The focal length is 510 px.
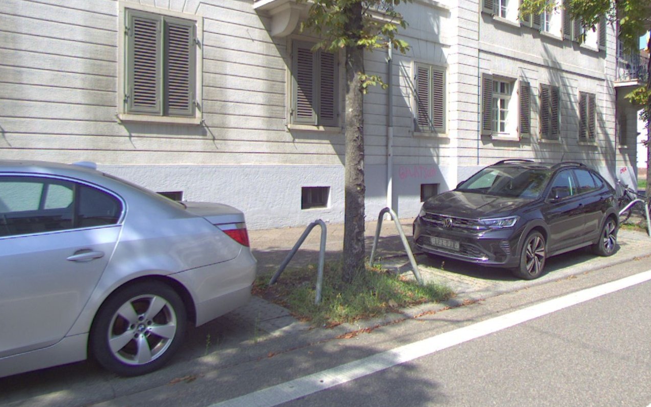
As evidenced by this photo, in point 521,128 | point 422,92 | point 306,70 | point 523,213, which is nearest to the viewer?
point 523,213

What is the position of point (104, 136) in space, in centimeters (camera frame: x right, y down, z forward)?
(-359, -106, 829)

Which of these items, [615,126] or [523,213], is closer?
[523,213]

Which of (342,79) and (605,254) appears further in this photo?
(342,79)

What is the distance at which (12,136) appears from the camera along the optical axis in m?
7.54

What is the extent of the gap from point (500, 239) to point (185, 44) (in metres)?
6.28

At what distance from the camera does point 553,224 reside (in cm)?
699

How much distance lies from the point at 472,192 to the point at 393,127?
4822 mm

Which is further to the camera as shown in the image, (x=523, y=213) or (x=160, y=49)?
(x=160, y=49)

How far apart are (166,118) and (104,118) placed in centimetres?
100

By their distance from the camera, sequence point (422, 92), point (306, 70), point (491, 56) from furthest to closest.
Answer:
point (491, 56), point (422, 92), point (306, 70)

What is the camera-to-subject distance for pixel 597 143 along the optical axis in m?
17.8

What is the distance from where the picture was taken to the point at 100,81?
8180 mm

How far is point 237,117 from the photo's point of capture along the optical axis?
967 cm

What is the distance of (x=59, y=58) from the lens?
780cm

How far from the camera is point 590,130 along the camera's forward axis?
691 inches

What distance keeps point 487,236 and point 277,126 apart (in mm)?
5131

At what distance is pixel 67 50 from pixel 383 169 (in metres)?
6.97

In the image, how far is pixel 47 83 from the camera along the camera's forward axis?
7716 mm

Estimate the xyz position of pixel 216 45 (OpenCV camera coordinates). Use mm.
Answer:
(-2022, -2838, 9321)

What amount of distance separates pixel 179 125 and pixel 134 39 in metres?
1.56

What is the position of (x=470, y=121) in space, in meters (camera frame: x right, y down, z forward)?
(3.93, -2.14, 13.46)

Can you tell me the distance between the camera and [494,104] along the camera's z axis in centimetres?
1401
